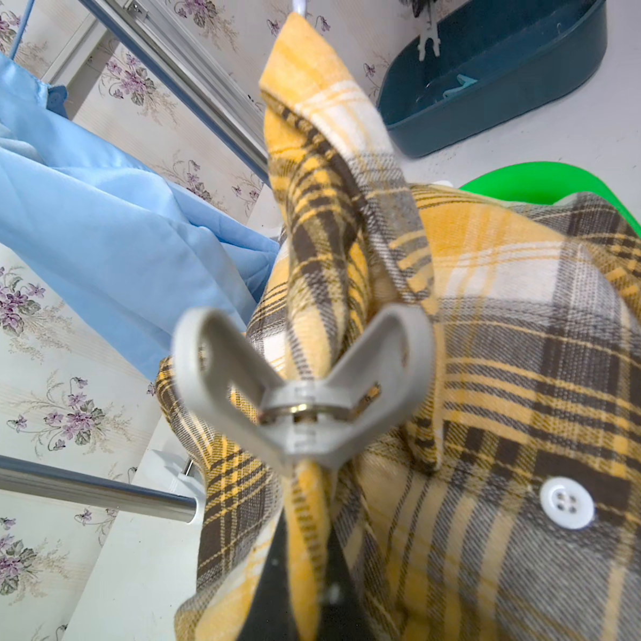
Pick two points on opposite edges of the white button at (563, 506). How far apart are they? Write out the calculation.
Real size: about 1.3 cm
Opposite edges: (551, 519), (583, 486)
Size in the image = sqrt((583 - 551)^2 + (519 - 486)^2) = 46 px
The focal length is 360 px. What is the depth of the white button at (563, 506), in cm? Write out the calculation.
Depth = focal length * real size / size in the image = 360 * 1.3 / 46 = 10.2 cm
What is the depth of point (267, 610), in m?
0.06
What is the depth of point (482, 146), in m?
0.41
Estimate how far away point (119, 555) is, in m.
0.55
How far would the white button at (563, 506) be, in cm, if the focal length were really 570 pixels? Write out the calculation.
Depth = focal length * real size / size in the image = 570 * 1.3 / 46 = 16.1 cm
